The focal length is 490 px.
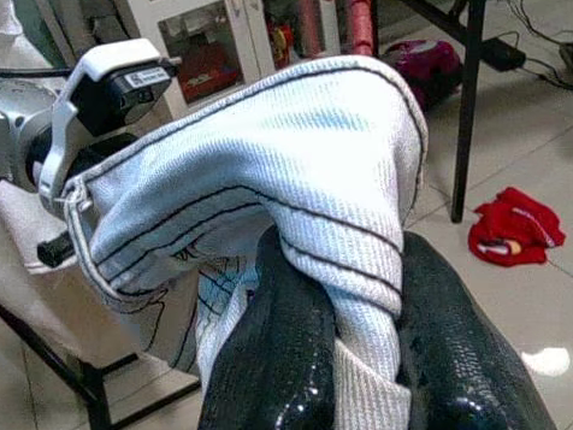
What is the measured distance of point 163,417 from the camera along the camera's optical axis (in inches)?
38.94

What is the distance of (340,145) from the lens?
73 mm

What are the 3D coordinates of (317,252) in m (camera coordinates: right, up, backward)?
(0.004, -0.005, -0.066)

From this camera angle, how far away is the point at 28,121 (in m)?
0.295

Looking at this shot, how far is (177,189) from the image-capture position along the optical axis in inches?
4.10

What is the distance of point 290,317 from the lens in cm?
6.2

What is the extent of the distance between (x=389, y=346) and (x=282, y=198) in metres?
0.026

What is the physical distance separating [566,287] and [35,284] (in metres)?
1.002

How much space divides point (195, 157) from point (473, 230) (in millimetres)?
1121

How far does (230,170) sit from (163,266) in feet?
0.177

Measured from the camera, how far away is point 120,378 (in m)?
1.071

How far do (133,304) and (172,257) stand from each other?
1.39 inches

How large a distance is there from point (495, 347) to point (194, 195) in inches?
2.57

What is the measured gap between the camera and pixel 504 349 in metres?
0.062

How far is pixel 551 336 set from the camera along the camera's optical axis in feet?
3.067

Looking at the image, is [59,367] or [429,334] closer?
[429,334]

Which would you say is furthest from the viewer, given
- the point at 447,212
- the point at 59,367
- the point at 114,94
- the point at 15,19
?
the point at 447,212

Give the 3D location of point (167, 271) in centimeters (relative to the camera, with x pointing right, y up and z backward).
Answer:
(-3.2, -1.5, -13.3)

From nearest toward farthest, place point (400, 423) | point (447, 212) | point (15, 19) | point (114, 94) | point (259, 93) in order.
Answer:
point (400, 423) → point (259, 93) → point (114, 94) → point (15, 19) → point (447, 212)

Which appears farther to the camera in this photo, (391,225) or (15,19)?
(15,19)

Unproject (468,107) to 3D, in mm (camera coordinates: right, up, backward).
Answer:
(384, 224, -988)

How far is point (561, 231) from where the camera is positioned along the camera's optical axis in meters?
1.086

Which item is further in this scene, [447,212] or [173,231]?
[447,212]
